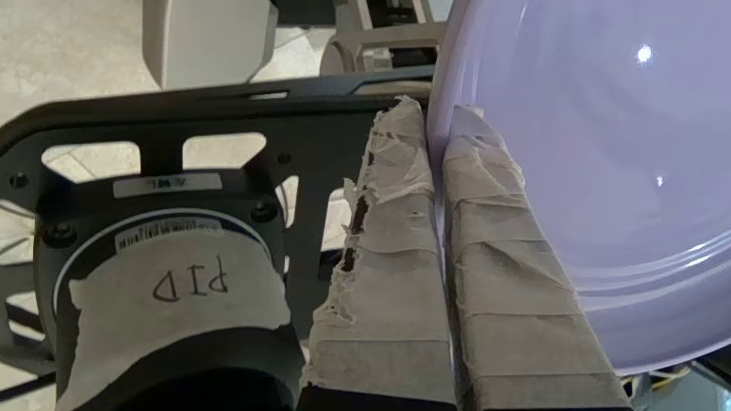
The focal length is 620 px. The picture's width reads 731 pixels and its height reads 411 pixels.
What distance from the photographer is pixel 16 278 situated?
0.855 ft

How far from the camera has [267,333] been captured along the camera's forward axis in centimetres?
21.3

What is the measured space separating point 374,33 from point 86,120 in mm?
479

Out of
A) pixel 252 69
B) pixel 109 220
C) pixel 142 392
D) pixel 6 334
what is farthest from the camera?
pixel 252 69

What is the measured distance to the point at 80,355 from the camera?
20.4 centimetres

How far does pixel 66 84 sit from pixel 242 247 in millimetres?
1052

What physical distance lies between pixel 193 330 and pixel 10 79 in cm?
109.1

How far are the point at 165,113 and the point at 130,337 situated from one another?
0.084 metres

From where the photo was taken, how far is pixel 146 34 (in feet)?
2.960

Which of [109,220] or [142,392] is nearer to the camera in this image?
[142,392]

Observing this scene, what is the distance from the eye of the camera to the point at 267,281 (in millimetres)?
236

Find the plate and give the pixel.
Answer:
[721,80]

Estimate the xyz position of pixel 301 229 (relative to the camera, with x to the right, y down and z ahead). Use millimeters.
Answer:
(-30, 11, 293)

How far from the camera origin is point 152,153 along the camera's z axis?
246 millimetres

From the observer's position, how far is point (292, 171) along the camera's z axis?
268mm

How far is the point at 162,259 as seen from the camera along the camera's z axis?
22.1 cm

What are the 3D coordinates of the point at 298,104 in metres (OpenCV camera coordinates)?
(-0.027, -0.043, 0.254)
